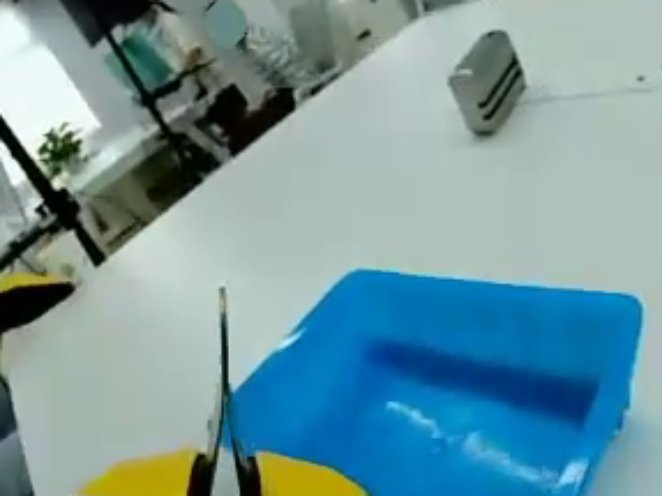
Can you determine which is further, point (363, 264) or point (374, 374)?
point (363, 264)

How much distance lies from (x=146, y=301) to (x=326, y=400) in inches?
12.80

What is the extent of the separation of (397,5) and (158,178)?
1868mm

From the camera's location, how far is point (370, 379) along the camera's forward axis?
0.890ft

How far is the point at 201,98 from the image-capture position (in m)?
2.179

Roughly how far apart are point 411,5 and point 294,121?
2423 mm

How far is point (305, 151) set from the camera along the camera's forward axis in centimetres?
69.0

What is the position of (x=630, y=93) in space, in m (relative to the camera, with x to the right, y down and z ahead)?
(0.287, -0.132, 0.376)

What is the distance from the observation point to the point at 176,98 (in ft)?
7.246

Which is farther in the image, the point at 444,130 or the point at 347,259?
the point at 444,130

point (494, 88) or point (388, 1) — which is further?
point (388, 1)

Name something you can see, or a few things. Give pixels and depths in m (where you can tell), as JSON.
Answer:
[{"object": "tweezers", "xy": [222, 388]}, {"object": "container", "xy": [446, 411], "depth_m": 0.229}]

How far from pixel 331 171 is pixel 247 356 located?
0.949ft

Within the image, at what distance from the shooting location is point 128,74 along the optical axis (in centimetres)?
174.1

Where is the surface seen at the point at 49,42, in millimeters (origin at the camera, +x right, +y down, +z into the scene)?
(-2415, -1829, 3502)

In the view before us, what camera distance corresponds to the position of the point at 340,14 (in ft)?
10.768

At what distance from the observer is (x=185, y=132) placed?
223.9 centimetres

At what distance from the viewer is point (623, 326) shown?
0.162 m
